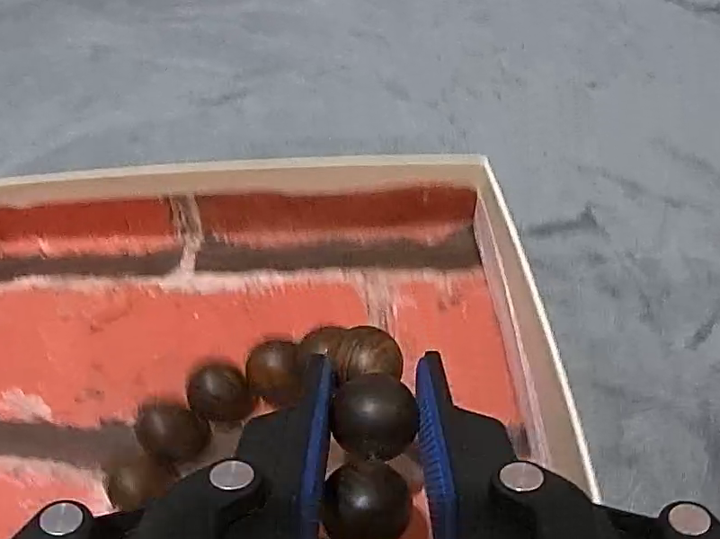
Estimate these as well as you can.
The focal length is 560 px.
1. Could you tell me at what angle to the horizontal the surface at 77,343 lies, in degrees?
1
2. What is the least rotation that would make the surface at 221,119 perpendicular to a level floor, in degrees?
90
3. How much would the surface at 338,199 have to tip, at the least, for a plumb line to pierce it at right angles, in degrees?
77
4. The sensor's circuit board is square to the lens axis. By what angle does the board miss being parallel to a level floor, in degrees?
42
